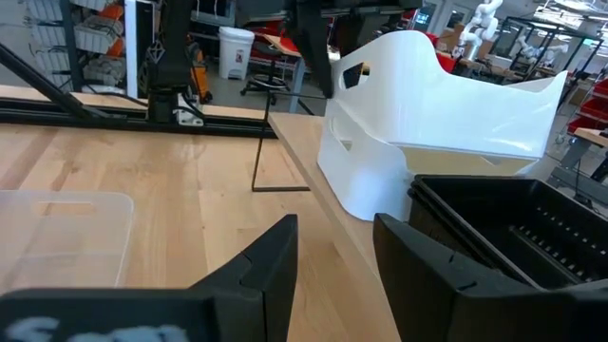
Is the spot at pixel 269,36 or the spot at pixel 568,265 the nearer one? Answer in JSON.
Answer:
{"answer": "spot at pixel 568,265"}
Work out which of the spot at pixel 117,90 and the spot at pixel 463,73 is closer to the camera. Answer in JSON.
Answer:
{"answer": "spot at pixel 117,90"}
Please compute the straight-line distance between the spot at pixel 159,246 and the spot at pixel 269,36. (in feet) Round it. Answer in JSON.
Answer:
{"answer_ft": 9}
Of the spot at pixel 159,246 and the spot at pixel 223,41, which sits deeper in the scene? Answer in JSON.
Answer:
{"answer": "spot at pixel 223,41"}
